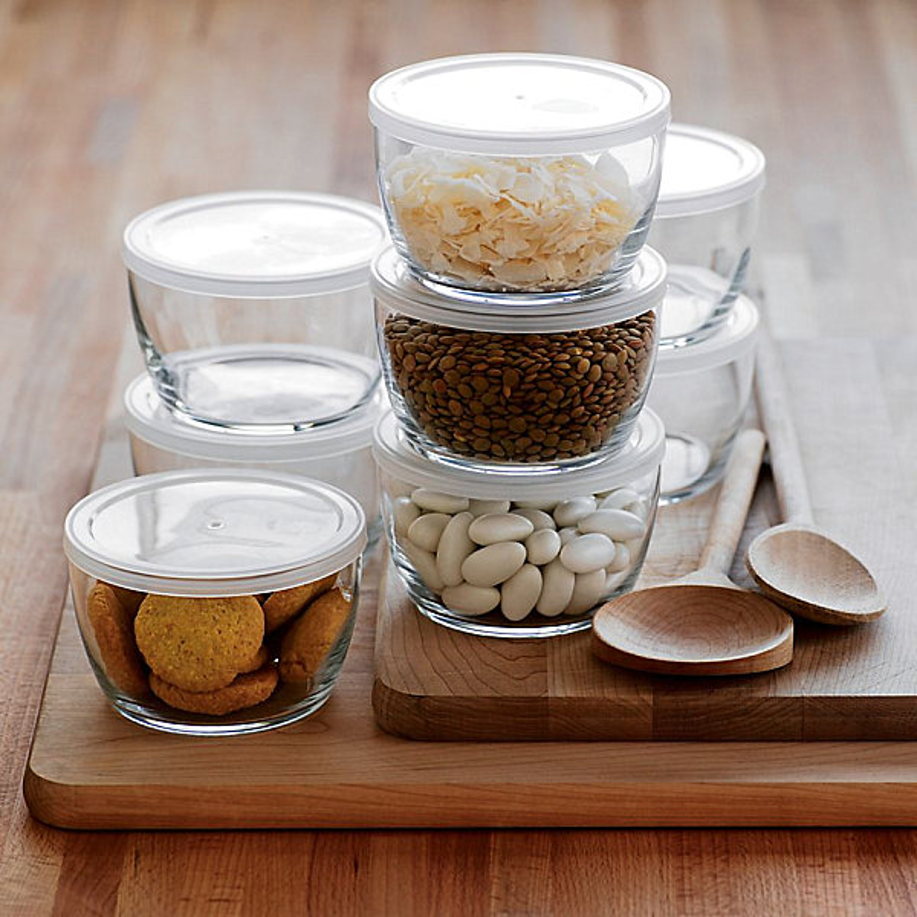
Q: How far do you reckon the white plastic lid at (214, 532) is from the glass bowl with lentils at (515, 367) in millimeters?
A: 141mm
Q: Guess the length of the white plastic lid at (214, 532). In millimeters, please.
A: 123mm
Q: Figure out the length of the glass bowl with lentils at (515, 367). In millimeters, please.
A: 108mm
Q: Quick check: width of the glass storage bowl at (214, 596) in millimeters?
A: 115mm
